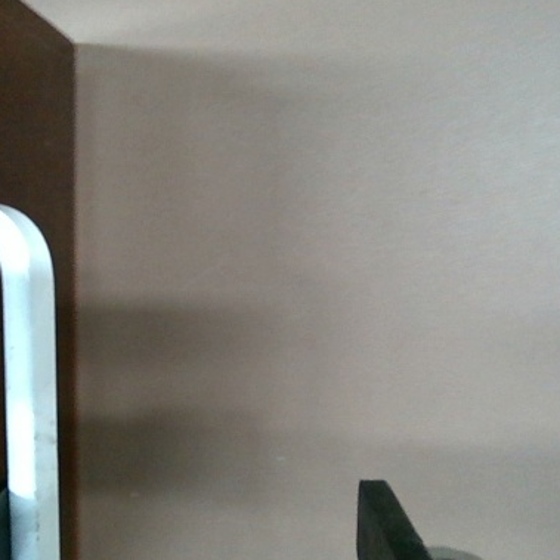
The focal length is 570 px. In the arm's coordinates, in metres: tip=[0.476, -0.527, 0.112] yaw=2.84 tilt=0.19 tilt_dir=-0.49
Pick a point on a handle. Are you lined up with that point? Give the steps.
Handle: at (16, 240)
Where the gripper would land: (252, 408)
Error right in the image ≈ -0.032 m
Error up in the image ≈ 0.078 m
Image right, in the arm's axes = (cos(yaw), sin(yaw)) = (cos(2.84), sin(2.84)) = (-0.955, 0.297)
Image up, in the arm's axes = (-sin(yaw), cos(yaw)) = (-0.297, -0.955)
Move = error right × image right + error up × image up = -0.032 × (-0.955, 0.297) + 0.078 × (-0.297, -0.955) = (0.007, -0.084) m
New position = tip + move = (0.476, -0.527) + (0.007, -0.084) = (0.483, -0.611) m
Distance to move = √(0.007² + (-0.084)²) = 0.084 m
Lined up (within 0.02 m)? 0.084 ≥ 0.02, so no
